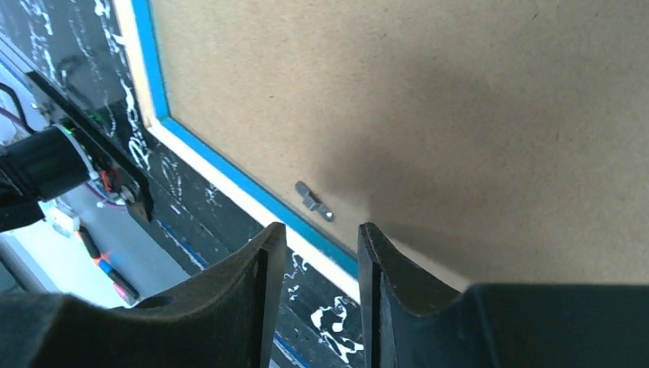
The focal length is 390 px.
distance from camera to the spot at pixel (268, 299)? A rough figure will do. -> 5 inches.
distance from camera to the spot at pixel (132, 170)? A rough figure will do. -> 14 inches.
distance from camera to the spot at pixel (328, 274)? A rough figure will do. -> 7 inches.
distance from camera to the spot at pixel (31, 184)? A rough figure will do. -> 14 inches.
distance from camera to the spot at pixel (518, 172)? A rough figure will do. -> 4 inches.
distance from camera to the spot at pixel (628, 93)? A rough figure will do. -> 3 inches.
